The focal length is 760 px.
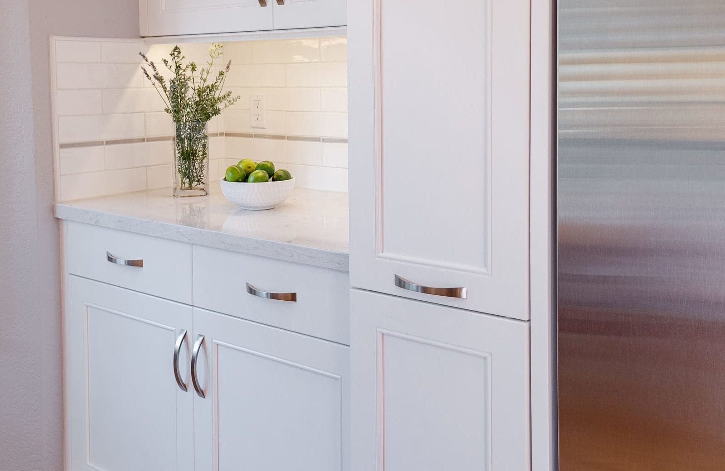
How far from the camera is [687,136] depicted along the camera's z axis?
112cm

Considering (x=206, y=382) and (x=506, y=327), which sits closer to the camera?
(x=506, y=327)

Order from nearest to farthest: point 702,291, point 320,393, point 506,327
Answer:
1. point 702,291
2. point 506,327
3. point 320,393

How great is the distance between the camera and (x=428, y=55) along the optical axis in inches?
54.8

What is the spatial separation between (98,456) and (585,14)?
6.48ft

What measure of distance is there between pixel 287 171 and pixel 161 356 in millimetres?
642

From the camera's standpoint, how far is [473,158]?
1357mm

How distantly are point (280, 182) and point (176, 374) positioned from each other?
0.62 m

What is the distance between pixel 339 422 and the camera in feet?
5.75

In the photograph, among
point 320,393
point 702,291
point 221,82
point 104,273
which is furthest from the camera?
point 221,82

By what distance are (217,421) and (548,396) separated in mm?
1014

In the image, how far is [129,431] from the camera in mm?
2268

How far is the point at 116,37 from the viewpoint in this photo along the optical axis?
245 centimetres

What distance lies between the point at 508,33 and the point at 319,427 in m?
1.01

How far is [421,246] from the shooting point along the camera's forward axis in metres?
1.45

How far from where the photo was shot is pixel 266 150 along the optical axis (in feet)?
8.84

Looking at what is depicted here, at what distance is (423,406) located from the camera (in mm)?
1489

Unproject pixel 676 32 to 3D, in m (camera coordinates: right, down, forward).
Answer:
(0.46, -0.30, 1.11)

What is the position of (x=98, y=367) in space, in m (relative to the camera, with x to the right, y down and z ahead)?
(-0.81, 0.41, 2.33)

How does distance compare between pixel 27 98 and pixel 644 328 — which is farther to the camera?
pixel 27 98

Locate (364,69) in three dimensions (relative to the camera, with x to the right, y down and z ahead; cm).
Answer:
(0, -32, 148)

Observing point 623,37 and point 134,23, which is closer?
point 623,37

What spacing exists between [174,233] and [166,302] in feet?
0.69
